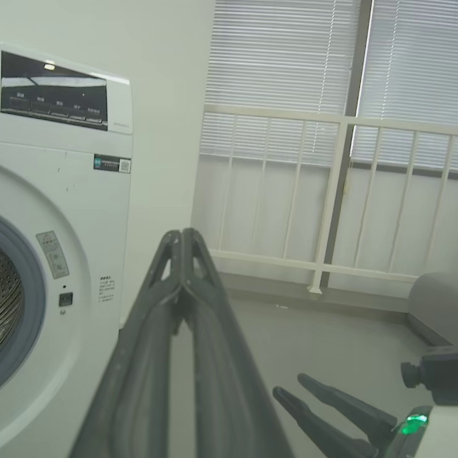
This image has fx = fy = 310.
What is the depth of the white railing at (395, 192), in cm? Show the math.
True size ≈ 82.6 cm
Edge pixels: (387, 279), (402, 120)
Size in pixels = √((402 − 387)² + (279 − 120)²) = 160 px
Distance from the camera = focal length × true size ÷ size in pixels = 310 × 82.6 ÷ 160 = 160.0 cm
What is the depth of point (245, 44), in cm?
163.1
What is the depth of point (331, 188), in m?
1.63
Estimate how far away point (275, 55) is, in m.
1.61
